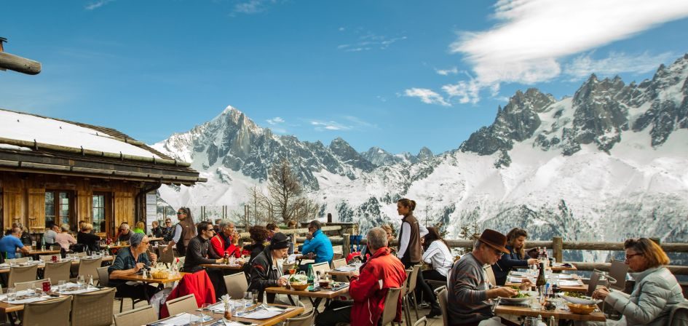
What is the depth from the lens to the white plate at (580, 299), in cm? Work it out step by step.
Opposite edges: (559, 295), (600, 302)
Physical size across the line of sight ~ 33.1 cm
Apparent size = sqrt((600 - 559)**2 + (302 - 295)**2) = 42 px
Focal length ~ 520 px
Depth = focal length * physical size / apparent size = 520 * 33.1 / 42 = 409.8 cm
